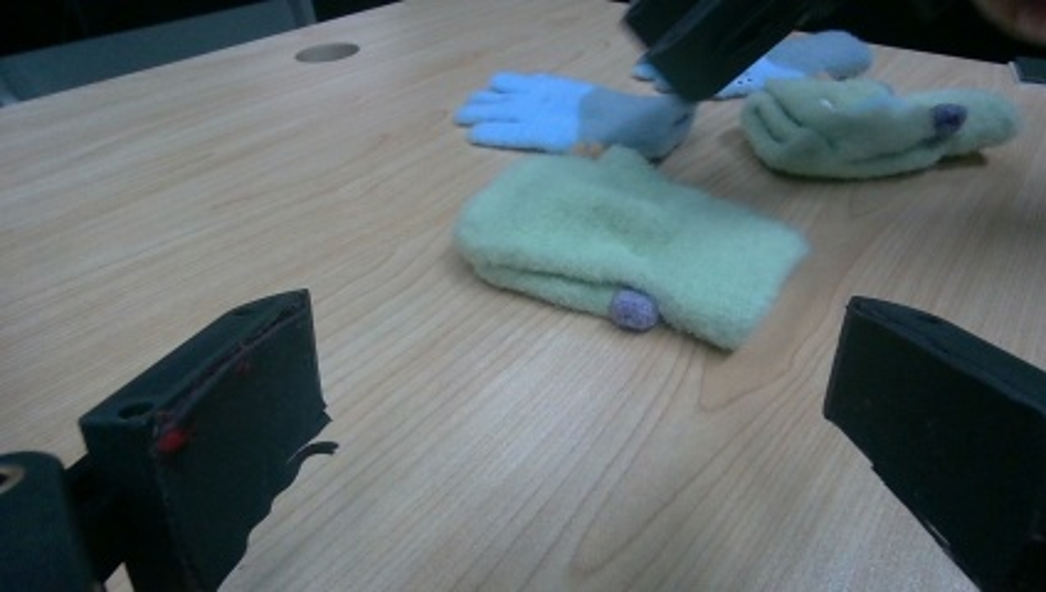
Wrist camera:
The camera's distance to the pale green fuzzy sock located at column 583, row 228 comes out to 7.4 in.
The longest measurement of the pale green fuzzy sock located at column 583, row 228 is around 4.2 in.
